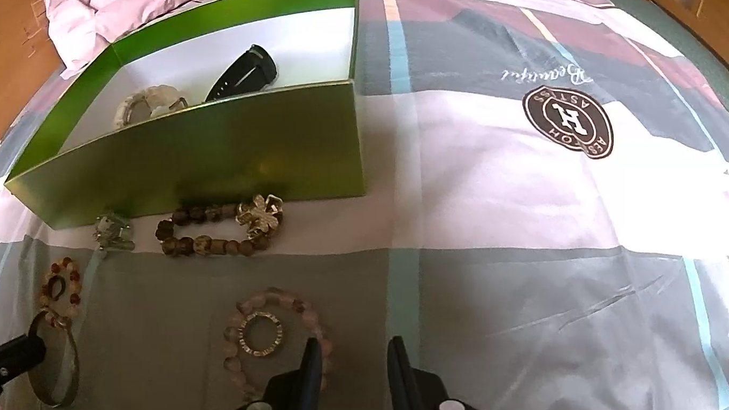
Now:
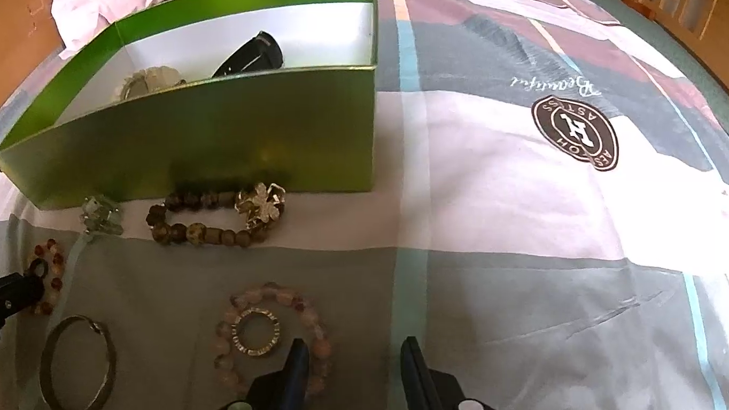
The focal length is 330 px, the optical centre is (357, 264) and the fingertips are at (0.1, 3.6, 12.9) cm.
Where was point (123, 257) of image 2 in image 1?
[136, 271]
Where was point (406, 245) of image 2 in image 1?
[400, 246]
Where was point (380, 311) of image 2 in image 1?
[376, 310]
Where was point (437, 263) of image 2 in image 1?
[430, 261]
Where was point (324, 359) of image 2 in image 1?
[324, 357]
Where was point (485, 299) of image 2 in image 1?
[478, 294]
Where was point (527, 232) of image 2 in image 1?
[519, 226]
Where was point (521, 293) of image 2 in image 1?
[514, 286]
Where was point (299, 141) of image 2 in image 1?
[291, 154]
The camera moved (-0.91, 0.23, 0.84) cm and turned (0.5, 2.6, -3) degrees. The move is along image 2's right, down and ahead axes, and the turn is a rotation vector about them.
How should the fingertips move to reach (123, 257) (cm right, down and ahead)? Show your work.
Match in image 1: (136, 271)
Lens distortion: too large to triangulate
Depth by eye ≈ 15.3 cm
Right of the camera ≈ -13.2 cm
Down from the camera ≈ -0.4 cm
Offset = (right, down, depth) - fingertips = (-13.2, -0.4, 15.3) - (0.1, 3.6, 12.9) = (-13.3, -4.0, 2.4) cm
If I closed now, would that point be between the fingertips? no
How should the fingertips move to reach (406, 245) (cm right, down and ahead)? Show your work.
Match in image 1: (400, 246)
Lens distortion: small
With the camera's turn undone = (400, 246) rotated by (-0.5, -2.6, 3) degrees = (386, 251)
Parallax in x = 386 - 406 = -20 px
Pixels from centre = 386 - 357 = 29 px
Depth = (focal length * move right - pixels from centre * move ahead) / parallax = (330 * (-0.91) - 29 * 0.84) / (-20) = (-300.3 - 24.36) / (-20) = -324.66 / (-20) = 16.2 cm
Right of the camera = (x - centre x) * depth / focal length = (406 - 357) * 16.2 / 330 = 2.4 cm
Down from the camera = (y - centre y) * depth / focal length = (245 - 264) * 16.2 / 330 = -0.9 cm
Offset = (right, down, depth) - fingertips = (2.4, -0.9, 16.2) - (0.1, 3.6, 12.9) = (2.3, -4.5, 3.3) cm
If I closed now, would that point be between the fingertips? no
